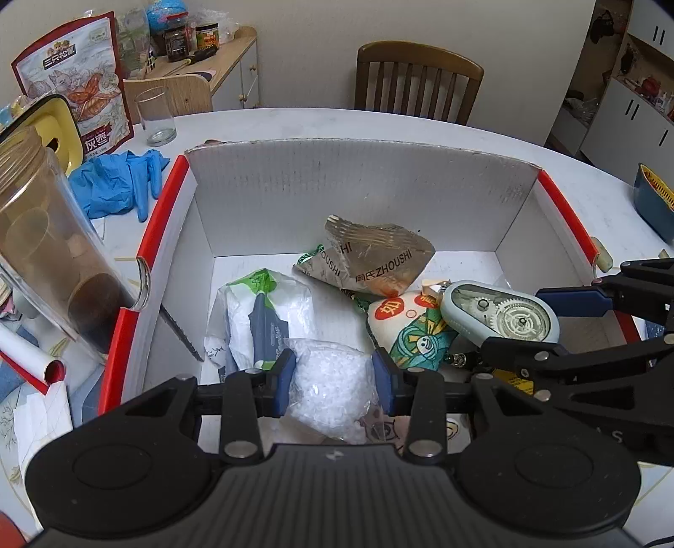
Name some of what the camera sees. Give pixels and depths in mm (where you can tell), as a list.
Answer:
- cartoon-printed pouch (413, 329): 192 mm
- wooden chair (417, 80): 932 mm
- brown foil packet (375, 261): 197 mm
- drinking glass (156, 118)
- clear plastic jar (51, 261)
- snack bag (72, 89)

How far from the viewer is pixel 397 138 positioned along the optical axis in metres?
0.416

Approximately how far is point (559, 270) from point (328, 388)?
194mm

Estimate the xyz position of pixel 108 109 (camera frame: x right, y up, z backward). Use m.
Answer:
(-0.334, 0.255, -0.326)

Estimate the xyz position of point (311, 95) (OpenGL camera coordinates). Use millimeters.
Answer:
(-79, 673, -1005)

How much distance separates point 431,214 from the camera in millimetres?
251

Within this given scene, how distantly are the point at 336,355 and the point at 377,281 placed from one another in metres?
0.070

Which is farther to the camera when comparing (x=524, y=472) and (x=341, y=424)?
(x=341, y=424)

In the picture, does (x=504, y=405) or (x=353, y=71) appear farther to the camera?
(x=353, y=71)

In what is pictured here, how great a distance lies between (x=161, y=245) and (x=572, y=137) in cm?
312.9

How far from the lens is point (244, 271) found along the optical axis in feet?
0.855

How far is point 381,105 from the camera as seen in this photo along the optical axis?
98.6 centimetres

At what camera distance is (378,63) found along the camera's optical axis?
84.9 centimetres

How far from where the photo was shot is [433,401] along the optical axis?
8.0 cm

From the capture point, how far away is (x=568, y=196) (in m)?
0.393

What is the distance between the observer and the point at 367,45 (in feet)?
2.538

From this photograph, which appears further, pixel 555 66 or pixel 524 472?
pixel 555 66

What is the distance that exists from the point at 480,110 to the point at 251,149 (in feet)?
4.049
